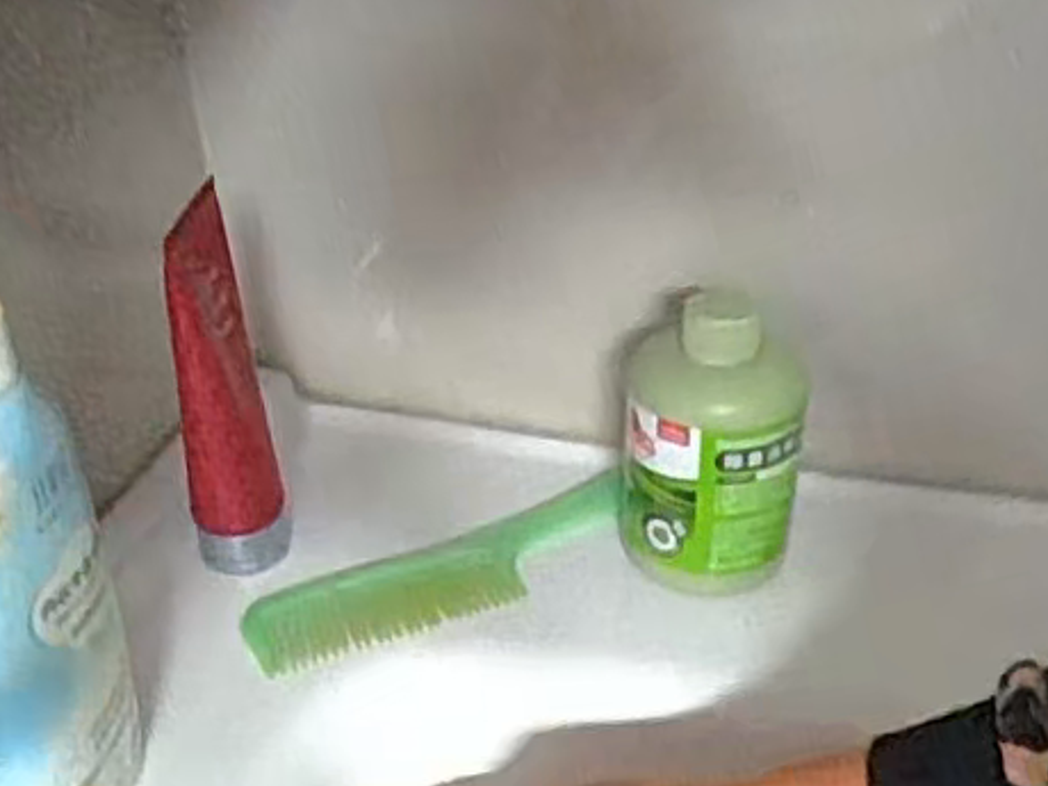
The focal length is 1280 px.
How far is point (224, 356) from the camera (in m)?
0.485
